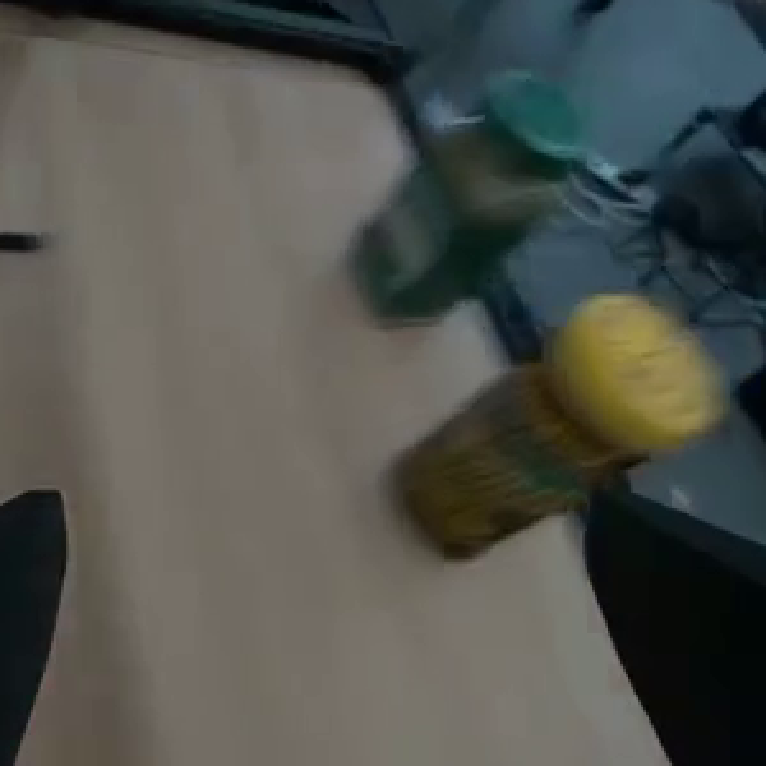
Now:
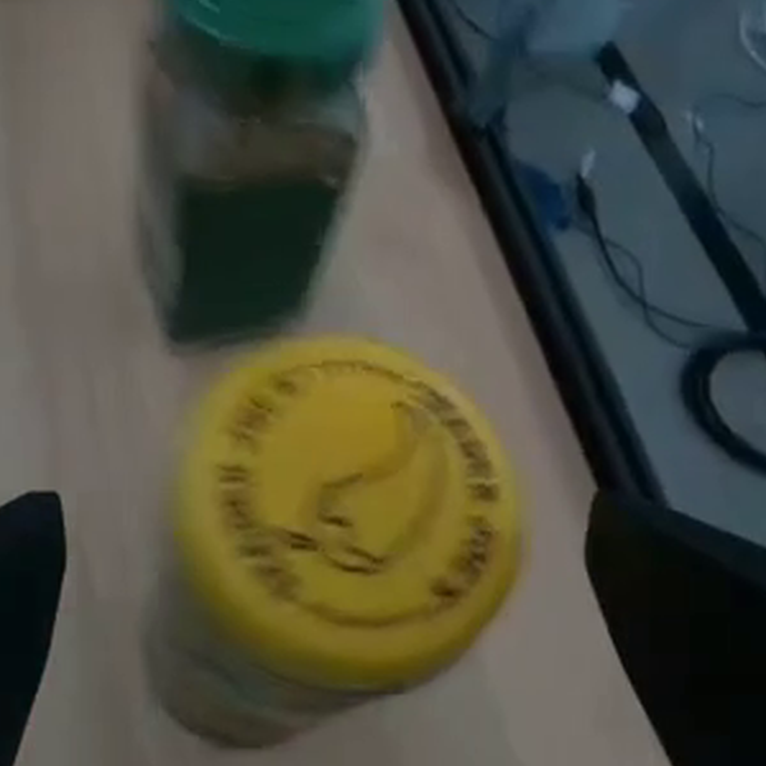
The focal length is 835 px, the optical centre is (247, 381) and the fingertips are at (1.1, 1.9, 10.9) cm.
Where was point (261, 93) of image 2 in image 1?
[522, 174]
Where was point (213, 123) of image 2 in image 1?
[493, 187]
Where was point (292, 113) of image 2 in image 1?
[532, 188]
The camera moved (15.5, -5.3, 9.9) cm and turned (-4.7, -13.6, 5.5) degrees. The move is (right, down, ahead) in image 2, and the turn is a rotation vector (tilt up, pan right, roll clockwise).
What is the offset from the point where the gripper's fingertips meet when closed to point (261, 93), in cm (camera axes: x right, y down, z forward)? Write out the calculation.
Match in image 1: (522, 174)
Lens distortion: small
Without the rotation = (522, 174) rotated by (4.7, 13.6, -5.5) degrees = (748, 31)
Shift in x = 748 - 261 = 487 px
Pixels from centre = 748 - 247 = 501 px
Depth = (focal length * move right - pixels from centre * move ahead) / shift = (835 * 15.5 - 501 * 9.9) / 487 = (12942.5 - 4959.9) / 487 = 7982.6 / 487 = 16.4 cm
Right of the camera = (x - centre x) * depth / focal length = (261 - 247) * 16.4 / 835 = 0.3 cm
Down from the camera = (y - centre y) * depth / focal length = (93 - 381) * 16.4 / 835 = -5.7 cm
From the fingertips = (right, down, depth) - fingertips = (0.3, -5.7, 16.4) - (1.1, 1.9, 10.9) = (-0.8, -7.6, 5.5) cm
Between the fingers? no
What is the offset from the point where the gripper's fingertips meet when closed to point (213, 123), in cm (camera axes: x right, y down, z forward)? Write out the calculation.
Match in image 1: (493, 187)
Lens distortion: small
Without the rotation = (493, 187) rotated by (4.7, 13.6, -5.5) degrees = (712, 52)
Shift in x = 712 - 213 = 499 px
Pixels from centre = 712 - 247 = 465 px
Depth = (focal length * move right - pixels from centre * move ahead) / shift = (835 * 15.5 - 465 * 9.9) / 499 = (12942.5 - 4603.5) / 499 = 8339 / 499 = 16.7 cm
Right of the camera = (x - centre x) * depth / focal length = (213 - 247) * 16.7 / 835 = -0.7 cm
Down from the camera = (y - centre y) * depth / focal length = (123 - 381) * 16.7 / 835 = -5.2 cm
From the fingertips = (right, down, depth) - fingertips = (-0.7, -5.2, 16.7) - (1.1, 1.9, 10.9) = (-1.8, -7.1, 5.8) cm
Between the fingers? no
